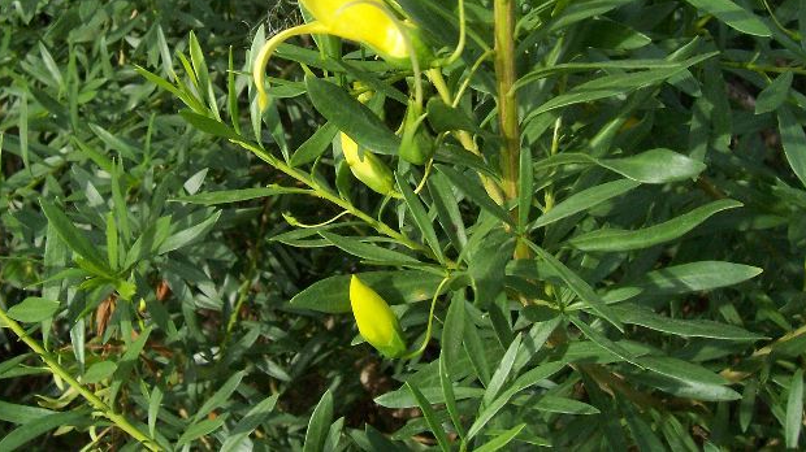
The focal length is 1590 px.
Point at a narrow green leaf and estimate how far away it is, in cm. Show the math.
Position in the image: (649, 231)
Edges: (570, 244), (741, 204)
Apparent size = sqrt((741 - 570)**2 + (244 - 204)**2) = 176 px
Physical size ~ 3.2 cm
Distance = focal length * physical size / apparent size = 1590 * 3.2 / 176 = 28.9 cm
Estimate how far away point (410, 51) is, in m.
0.264
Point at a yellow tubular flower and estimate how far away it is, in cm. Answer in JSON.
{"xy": [326, 0], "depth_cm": 27.1}
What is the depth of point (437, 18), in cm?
28.0
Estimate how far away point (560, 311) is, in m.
0.307
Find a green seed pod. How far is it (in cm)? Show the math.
Position in the image: (415, 138)
Edges: (411, 103), (417, 165)
Apparent size = sqrt((417 - 411)**2 + (165 - 103)**2) = 62 px
Physical size ~ 1.1 cm
Distance = focal length * physical size / apparent size = 1590 * 1.1 / 62 = 28.2 cm
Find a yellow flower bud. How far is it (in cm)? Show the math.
Position in the image: (376, 320)
Edges: (352, 274), (398, 356)
Apparent size = sqrt((398 - 352)**2 + (356 - 274)**2) = 94 px
Physical size ~ 1.7 cm
Distance = focal length * physical size / apparent size = 1590 * 1.7 / 94 = 28.8 cm
